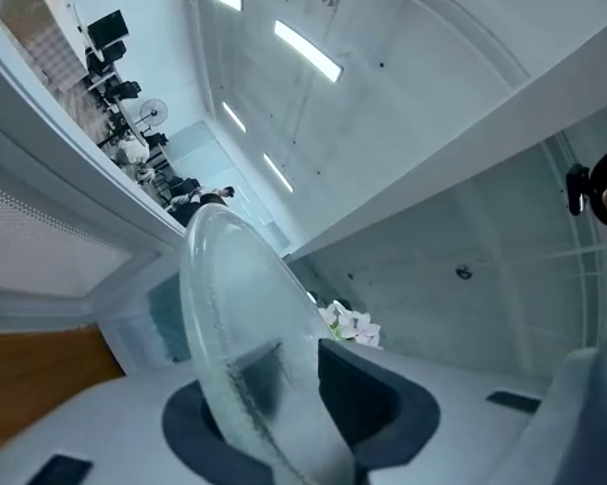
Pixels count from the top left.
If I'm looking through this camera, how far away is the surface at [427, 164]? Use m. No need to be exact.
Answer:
1.00 m
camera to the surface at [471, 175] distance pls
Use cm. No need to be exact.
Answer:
82 cm
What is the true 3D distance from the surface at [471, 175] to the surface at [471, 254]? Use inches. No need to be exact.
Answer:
61 in
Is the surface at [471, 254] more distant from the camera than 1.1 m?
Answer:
yes
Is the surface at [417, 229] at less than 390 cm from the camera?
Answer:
yes
